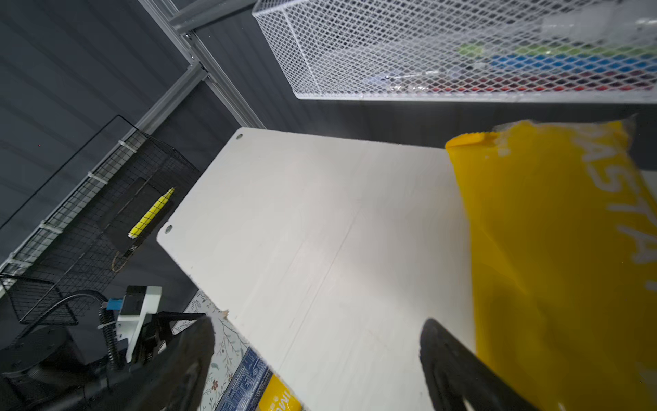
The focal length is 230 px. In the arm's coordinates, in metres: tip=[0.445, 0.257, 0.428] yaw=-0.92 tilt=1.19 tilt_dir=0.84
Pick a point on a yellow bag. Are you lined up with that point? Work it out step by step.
Yellow bag: at (544, 172)
Spot straight below the gripper: (359, 353)
Error right in the image ≈ 0.112 m
Error up in the image ≈ 0.058 m
Image right, in the arm's axes = (cos(yaw), sin(yaw)) = (cos(-0.92), sin(-0.92)) = (0.606, -0.796)
Image up, in the arm's axes = (-sin(yaw), cos(yaw)) = (0.796, 0.606)
Move = error right · image right + error up · image up = 0.112 · (0.606, -0.796) + 0.058 · (0.796, 0.606) = (0.114, -0.054) m
Target = tip + move = (0.445, 0.257) + (0.114, -0.054) = (0.559, 0.203) m
Distance to move = √(0.114² + (-0.054)²) = 0.126 m
Lined up (within 0.02 m)? 0.126 ≥ 0.02, so no
